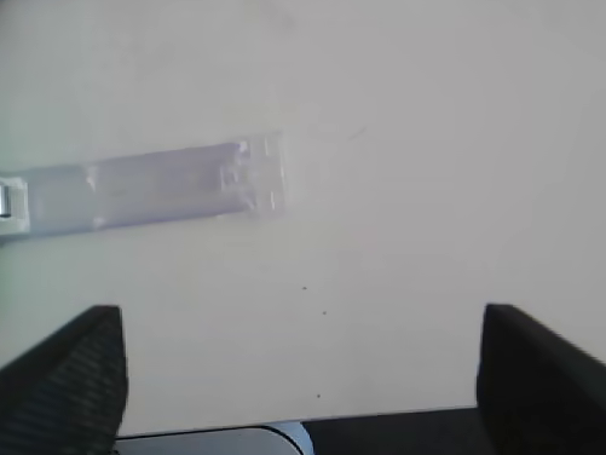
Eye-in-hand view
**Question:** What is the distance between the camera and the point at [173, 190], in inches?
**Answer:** From the viewpoint of this photo, the point at [173, 190] is 11.2in away.

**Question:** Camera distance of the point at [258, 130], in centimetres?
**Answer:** Along the camera's viewing axis, the point at [258, 130] is 28.6cm out.

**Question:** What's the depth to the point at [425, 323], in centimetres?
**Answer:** The estimated depth of the point at [425, 323] from the camera is 27.3cm.

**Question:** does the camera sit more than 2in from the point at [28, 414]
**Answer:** yes

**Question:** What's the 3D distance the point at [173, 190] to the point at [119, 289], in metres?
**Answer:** The real-world distance between the point at [173, 190] and the point at [119, 289] is approximately 0.054m.

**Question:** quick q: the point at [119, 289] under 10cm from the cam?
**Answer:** no

